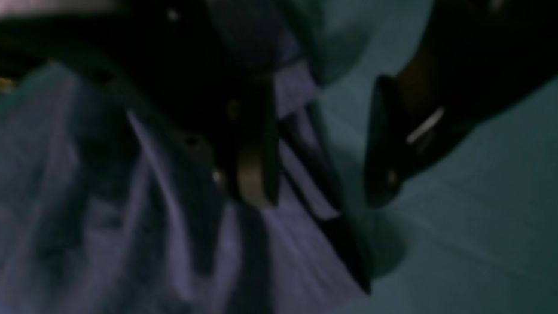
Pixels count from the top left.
> Could you estimate how far the T-shirt @ [84, 229] is from the camera?
Seen from the camera, the T-shirt @ [84, 229] lies at a depth of 8.6 inches.
> Estimate the distance from the camera to the spot at pixel [496, 183].
The spot at pixel [496, 183] appears at a camera distance of 6.7 inches.
> How far away from the viewer does the spot at pixel [489, 257] sit?
The image puts the spot at pixel [489, 257] at a depth of 6.8 inches.
> Report the depth value at the spot at pixel [174, 307].
The z-distance from the camera to the spot at pixel [174, 307] is 8.5 inches.
> What's the distance to the spot at pixel [271, 54] from the camera position?
The image puts the spot at pixel [271, 54] at a depth of 7.5 inches.
> Find the distance between the spot at pixel [332, 72] and the camera.
The z-distance from the camera to the spot at pixel [332, 72] is 7.4 inches.
> Does the spot at pixel [350, 214] sit beyond the 10 inches mark from the camera? Yes or no?
no
